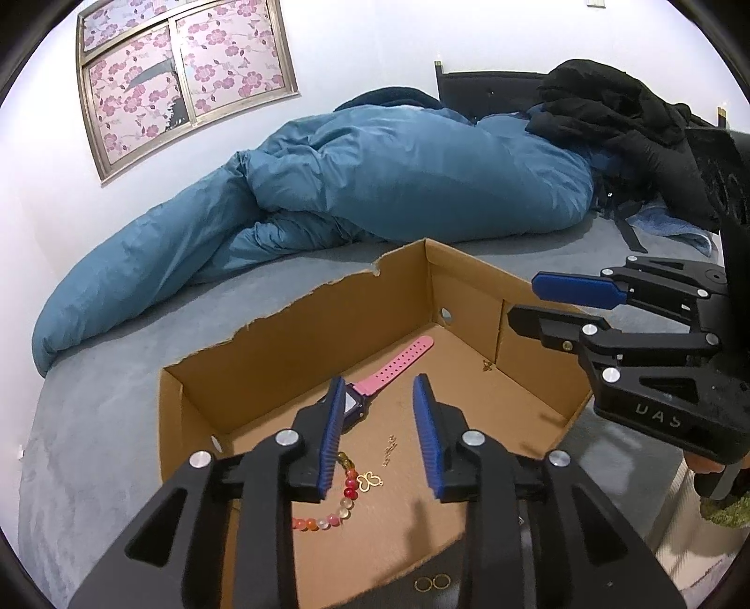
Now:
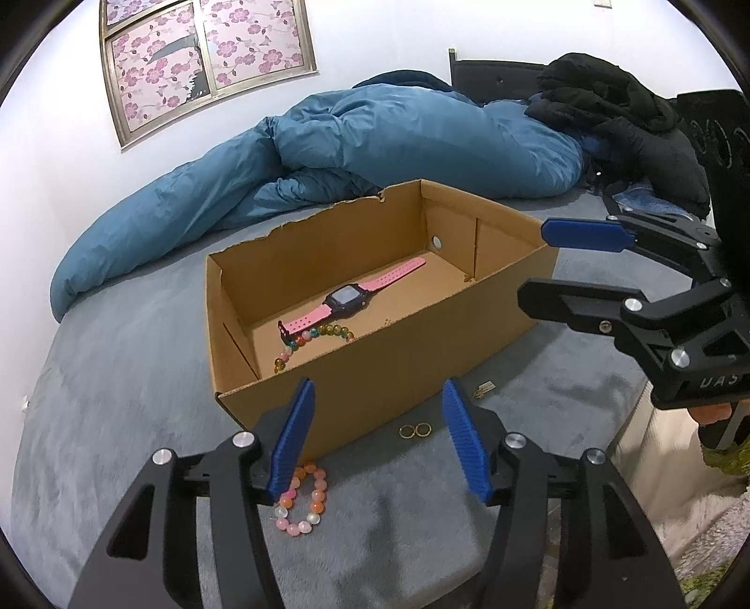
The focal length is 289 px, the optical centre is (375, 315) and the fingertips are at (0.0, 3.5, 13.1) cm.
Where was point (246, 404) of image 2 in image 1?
out of view
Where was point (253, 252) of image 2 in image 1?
[217, 358]
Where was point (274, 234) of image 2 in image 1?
[240, 336]
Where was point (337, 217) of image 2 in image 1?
[319, 302]
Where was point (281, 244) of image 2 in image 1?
[250, 345]
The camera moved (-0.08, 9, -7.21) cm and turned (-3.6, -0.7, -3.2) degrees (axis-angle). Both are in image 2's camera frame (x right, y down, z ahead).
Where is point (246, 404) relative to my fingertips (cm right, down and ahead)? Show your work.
In image 1: out of view, so can't triangulate
Depth ~ 14.1 cm
Right of the camera ~ -7.0 cm
Down from the camera ~ 4.8 cm
Offset = (right, down, depth) - fingertips = (-7.0, 4.8, 14.1) - (0.0, 3.5, 13.1) = (-7.0, 1.3, 1.0) cm
Is that point where the fingertips would close? no
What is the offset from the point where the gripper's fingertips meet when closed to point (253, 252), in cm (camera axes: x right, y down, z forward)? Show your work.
In image 1: (217, 358)
Lens distortion: too large to triangulate
Depth ~ 30.5 cm
Right of the camera ~ -14.0 cm
Down from the camera ~ -7.3 cm
Offset = (right, down, depth) - fingertips = (-14.0, -7.3, 30.5) - (0.0, 3.5, 13.1) = (-14.0, -10.8, 17.4) cm
Is that point where the fingertips would close? no
